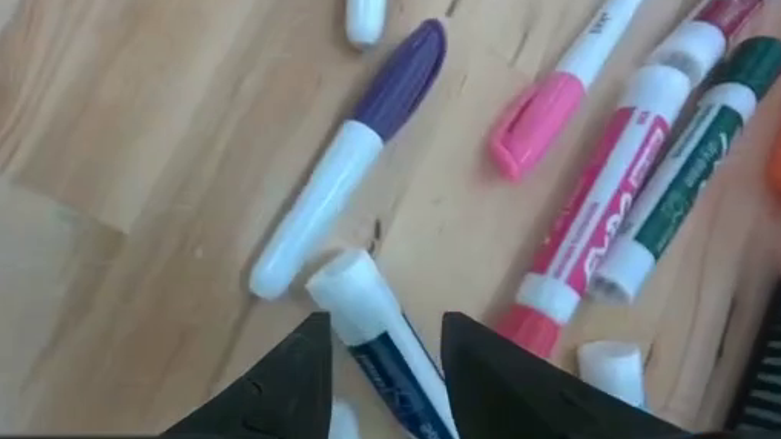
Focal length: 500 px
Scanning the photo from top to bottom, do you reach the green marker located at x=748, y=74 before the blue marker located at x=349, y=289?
Yes

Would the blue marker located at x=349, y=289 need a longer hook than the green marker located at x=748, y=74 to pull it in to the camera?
No

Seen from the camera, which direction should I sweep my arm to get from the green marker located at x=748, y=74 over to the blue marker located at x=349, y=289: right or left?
Left

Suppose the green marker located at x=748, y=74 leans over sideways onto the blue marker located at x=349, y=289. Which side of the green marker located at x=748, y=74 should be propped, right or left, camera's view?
Left

